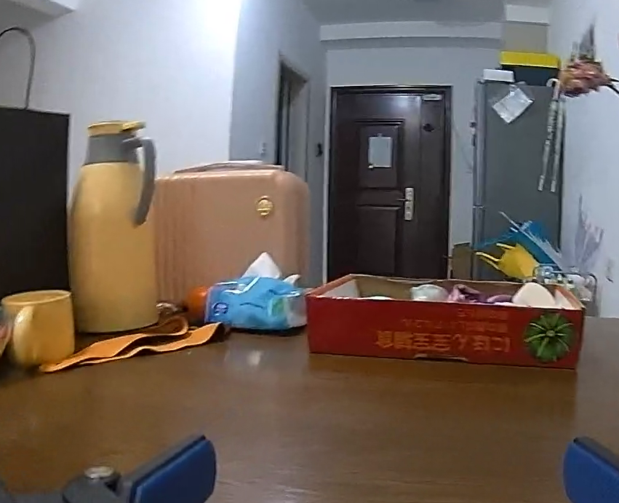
- Judge whether the blue tissue pack at x=257, y=302 lies more than 1.3 meters away from the camera. Return a boolean.
- False
- Measure the spot at pixel x=6, y=472 to the red cardboard box at x=442, y=335, straight line. (in m) Roughly is fine.
- Roughly 0.5 meters.
- What is the Euclidean distance between the spot at pixel x=548, y=210 and the blue tissue pack at x=257, y=302? (in m) Roughly is fine.
- Roughly 2.9 meters.
- The red cardboard box at x=442, y=335 nearer to the lens than the spot at pixel x=553, y=66? Return a boolean.
- True
